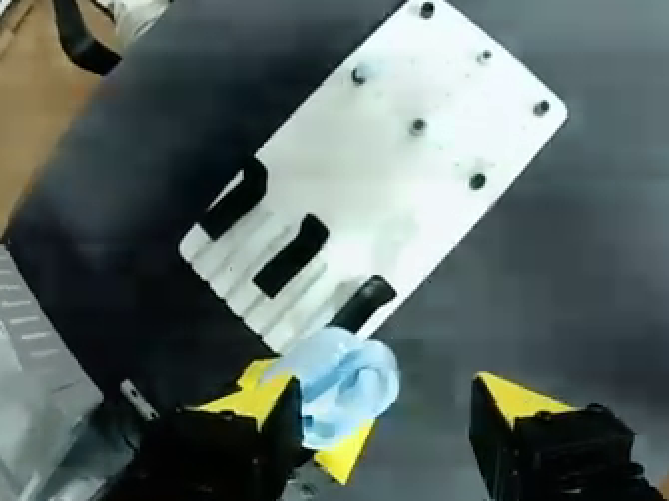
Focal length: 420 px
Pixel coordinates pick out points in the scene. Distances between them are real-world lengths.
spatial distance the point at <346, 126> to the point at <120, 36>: 59.2 centimetres
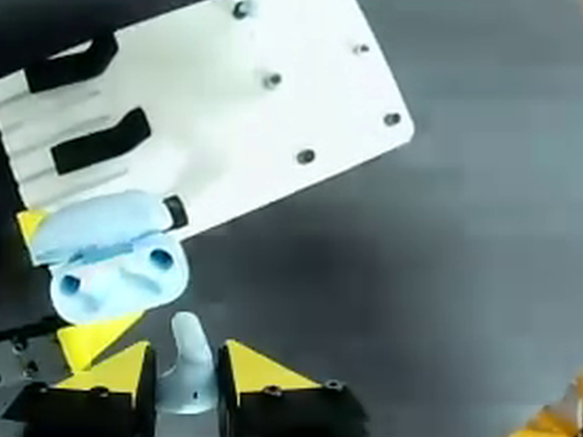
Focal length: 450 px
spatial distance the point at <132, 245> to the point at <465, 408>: 37.8 centimetres
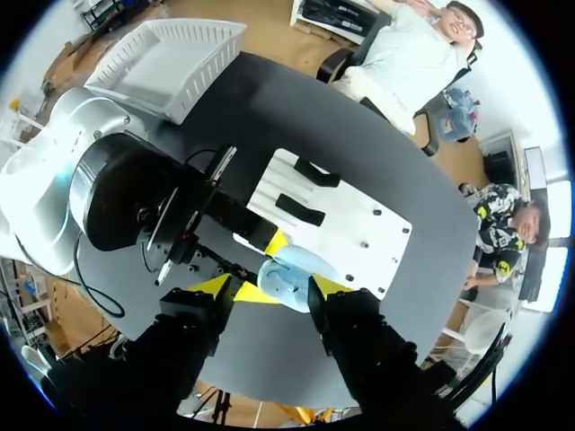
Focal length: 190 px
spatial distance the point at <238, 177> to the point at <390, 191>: 27.5 centimetres
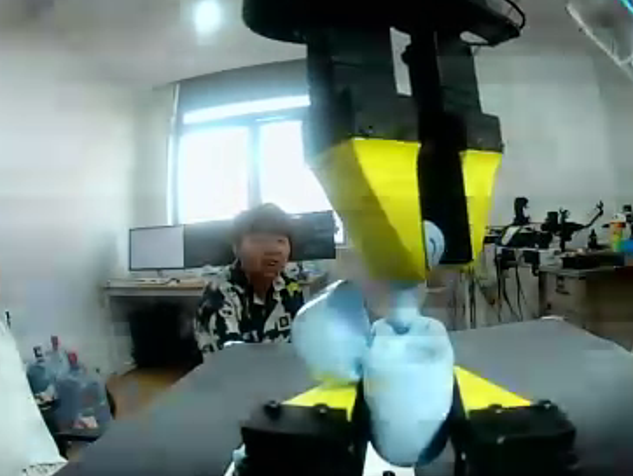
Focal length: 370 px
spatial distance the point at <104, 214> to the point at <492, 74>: 327.3 centimetres
